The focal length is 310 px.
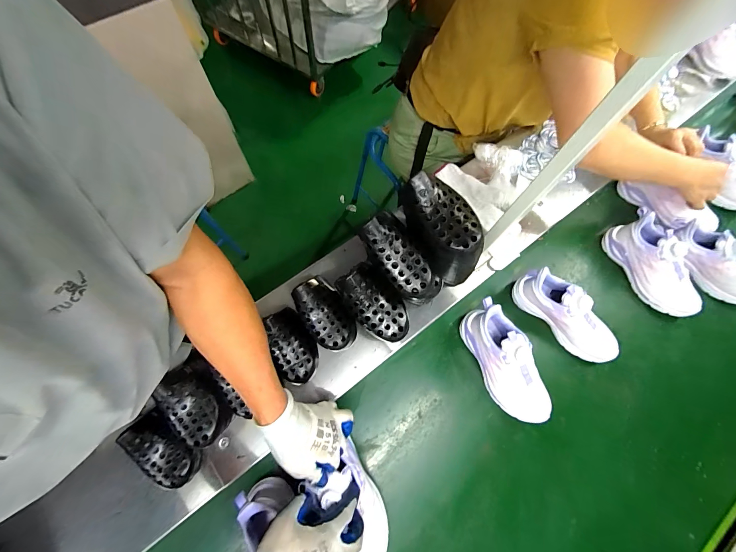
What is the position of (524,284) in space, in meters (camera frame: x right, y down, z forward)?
(0.308, 0.017, 0.612)

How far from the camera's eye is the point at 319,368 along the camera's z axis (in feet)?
1.94

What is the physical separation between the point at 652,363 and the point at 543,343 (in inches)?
8.67

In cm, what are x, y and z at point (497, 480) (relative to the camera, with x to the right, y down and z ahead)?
(23.0, 36.3, 55.0)

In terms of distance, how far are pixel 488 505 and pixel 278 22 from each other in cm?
237.0

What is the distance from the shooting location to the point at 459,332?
62.5 cm

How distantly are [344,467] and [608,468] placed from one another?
48.8 cm

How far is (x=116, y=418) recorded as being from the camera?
0.999 ft

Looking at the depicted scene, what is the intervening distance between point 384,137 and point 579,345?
917 mm

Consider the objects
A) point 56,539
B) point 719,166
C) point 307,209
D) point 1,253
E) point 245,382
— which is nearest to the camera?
point 1,253

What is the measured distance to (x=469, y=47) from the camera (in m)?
0.66

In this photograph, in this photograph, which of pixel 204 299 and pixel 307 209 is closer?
pixel 204 299

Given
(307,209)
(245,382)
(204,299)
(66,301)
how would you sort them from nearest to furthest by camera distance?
(66,301) → (204,299) → (245,382) → (307,209)

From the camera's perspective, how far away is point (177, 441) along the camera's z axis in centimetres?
48.7

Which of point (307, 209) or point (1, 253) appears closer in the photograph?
point (1, 253)

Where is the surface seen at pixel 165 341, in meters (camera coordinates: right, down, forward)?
(-0.237, 0.076, 0.364)

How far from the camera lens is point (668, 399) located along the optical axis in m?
0.60

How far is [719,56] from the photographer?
82.5 centimetres

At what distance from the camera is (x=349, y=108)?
7.067 feet

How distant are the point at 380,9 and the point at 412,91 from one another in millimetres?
1194

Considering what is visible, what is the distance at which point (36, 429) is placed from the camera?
0.22m

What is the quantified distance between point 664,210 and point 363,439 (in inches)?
32.53

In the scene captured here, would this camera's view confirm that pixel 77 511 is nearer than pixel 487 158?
Yes
